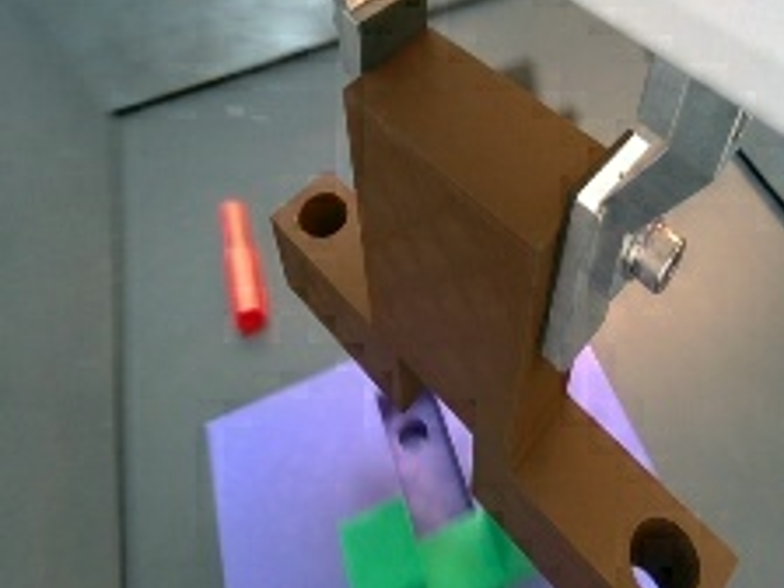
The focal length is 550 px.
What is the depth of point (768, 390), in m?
0.383
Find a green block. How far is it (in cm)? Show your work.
Pixel: (383, 565)
Edges: (352, 584), (421, 568)
Apparent span = sqrt((421 - 352)^2 + (584 - 568)^2) = 71 px
Physical span: about 2.8 cm
Depth = focal length * physical span / apparent span = 550 * 2.8 / 71 = 21.7 cm
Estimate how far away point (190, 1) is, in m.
0.551
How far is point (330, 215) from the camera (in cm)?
23.9
